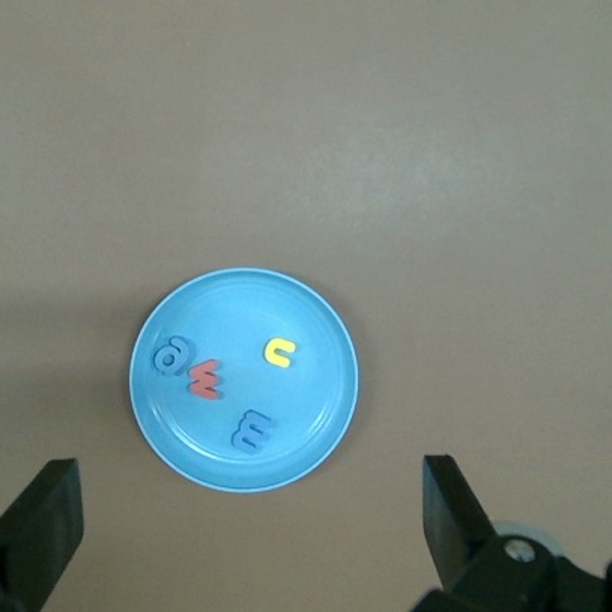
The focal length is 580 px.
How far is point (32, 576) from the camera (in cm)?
12.0
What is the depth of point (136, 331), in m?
0.52
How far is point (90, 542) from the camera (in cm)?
53.0
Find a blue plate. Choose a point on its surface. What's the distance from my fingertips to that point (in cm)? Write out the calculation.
Where the fingertips would meet: at (253, 465), depth ≈ 16.4 cm
Blue plate: at (244, 375), depth ≈ 52.2 cm
Ahead = object depth − fingertip depth = 52.2 − 16.4 = 35.8 cm
Right of the fingertips ≈ -3.2 cm
Down from the fingertips ≈ 4.9 cm
Straight-line distance = √(ahead² + right² + down²) = √(35.8² + (-3.2)² + 4.9²) = 36.3 cm
